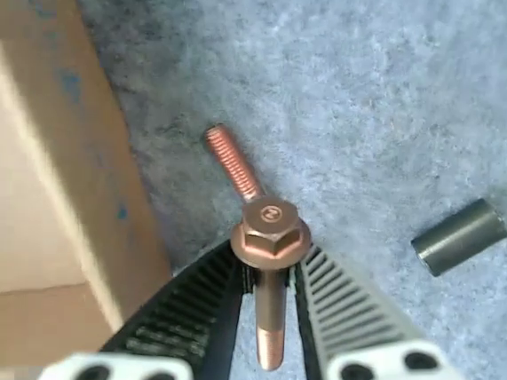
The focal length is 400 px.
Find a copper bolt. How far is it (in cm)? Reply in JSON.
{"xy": [271, 322], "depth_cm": 13.0}
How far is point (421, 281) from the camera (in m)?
0.185
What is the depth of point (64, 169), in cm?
11.4
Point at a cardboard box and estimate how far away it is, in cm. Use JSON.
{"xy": [54, 191], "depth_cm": 11.2}
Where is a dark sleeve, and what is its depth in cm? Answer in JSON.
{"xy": [460, 235], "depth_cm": 15.9}
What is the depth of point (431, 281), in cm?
18.5
